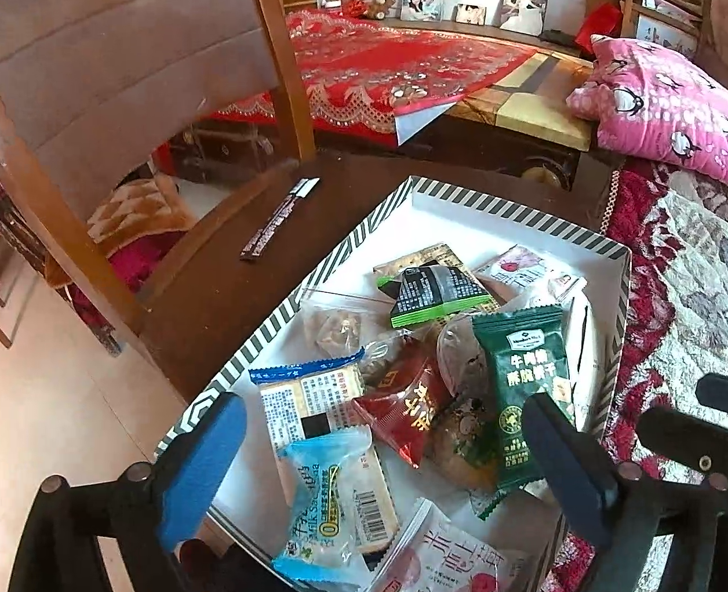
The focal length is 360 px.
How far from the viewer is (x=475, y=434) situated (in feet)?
0.59

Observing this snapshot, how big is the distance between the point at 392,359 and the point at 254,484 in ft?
0.40

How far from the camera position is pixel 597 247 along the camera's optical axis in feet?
0.86

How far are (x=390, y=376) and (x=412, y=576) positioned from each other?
11.3cm

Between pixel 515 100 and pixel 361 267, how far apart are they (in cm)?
49.6

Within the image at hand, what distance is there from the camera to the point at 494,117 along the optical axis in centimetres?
51.1

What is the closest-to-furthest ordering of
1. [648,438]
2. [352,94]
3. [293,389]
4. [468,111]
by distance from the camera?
[648,438] < [293,389] < [468,111] < [352,94]

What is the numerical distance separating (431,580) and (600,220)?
0.43m

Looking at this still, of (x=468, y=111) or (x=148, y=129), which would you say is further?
(x=468, y=111)

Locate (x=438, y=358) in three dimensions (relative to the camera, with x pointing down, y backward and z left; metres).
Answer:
(0.036, -0.198, -0.042)

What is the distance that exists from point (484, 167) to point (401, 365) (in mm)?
551

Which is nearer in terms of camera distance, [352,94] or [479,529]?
[479,529]

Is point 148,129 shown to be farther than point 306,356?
Yes

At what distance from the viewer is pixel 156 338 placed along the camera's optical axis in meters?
0.29

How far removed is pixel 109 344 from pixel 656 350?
1110 mm

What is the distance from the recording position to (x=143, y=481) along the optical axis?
0.217 ft

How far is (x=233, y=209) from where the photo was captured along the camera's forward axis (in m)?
0.41

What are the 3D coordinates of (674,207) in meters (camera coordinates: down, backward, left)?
(-0.119, -0.328, -0.412)

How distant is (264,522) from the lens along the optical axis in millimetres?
177

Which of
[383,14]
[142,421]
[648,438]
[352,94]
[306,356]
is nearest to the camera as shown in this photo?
[648,438]

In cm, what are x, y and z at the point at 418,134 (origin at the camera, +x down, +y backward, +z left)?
(-31.0, -62.7, -10.2)

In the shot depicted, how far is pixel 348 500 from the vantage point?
0.17 meters

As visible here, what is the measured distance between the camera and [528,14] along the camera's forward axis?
1.27 metres
